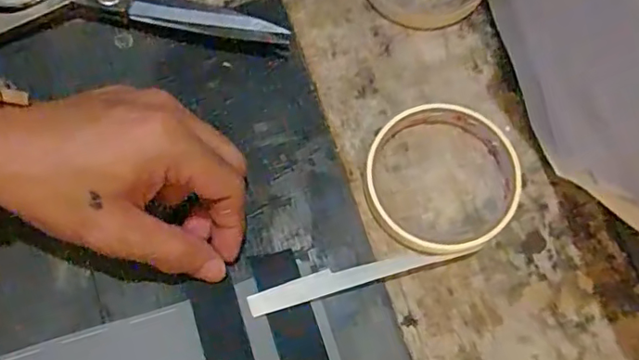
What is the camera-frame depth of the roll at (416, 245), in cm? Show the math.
Opposite edges: (247, 297), (512, 219)
True size across the view ≈ 15.6 cm
Apparent size = √((512 - 247)² + (297 - 219)²) = 276 px
Focal length ≈ 530 px
Distance = focal length · true size / apparent size = 530 · 15.6 / 276 = 30.0 cm
